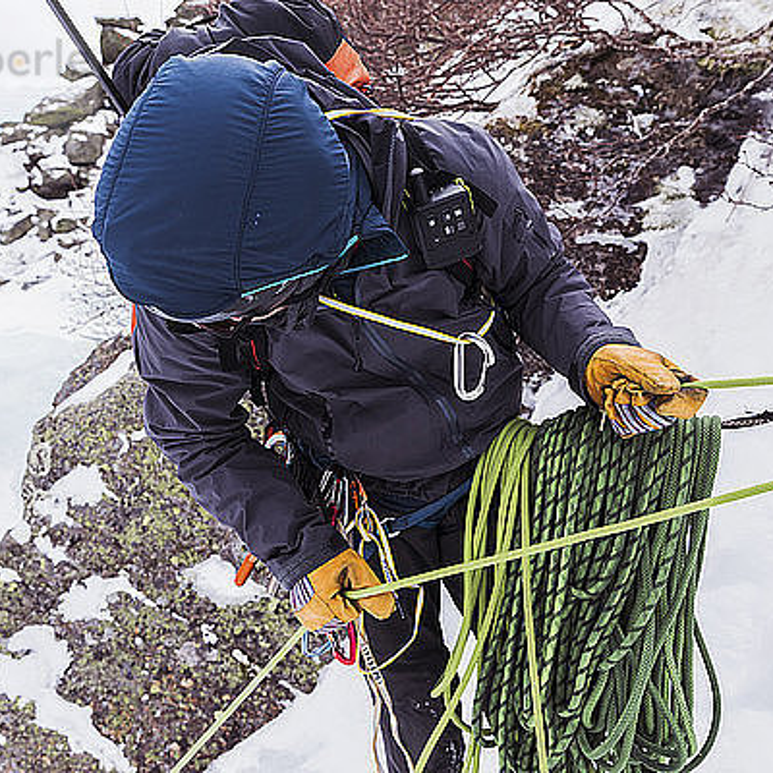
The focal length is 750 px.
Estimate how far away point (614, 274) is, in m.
2.594
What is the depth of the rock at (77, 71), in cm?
785.9
